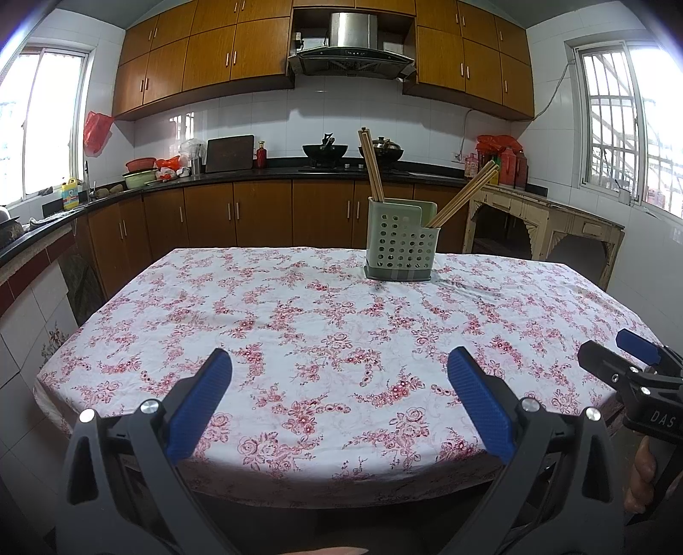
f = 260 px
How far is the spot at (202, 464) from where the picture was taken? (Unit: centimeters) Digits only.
15.8

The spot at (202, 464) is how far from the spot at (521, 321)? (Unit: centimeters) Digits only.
47.6

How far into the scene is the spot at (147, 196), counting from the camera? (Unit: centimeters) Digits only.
144.2

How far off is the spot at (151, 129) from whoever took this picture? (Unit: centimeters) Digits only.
169.4

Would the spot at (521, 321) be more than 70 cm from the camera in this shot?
Nope.

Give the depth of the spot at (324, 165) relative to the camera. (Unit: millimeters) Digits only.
1691

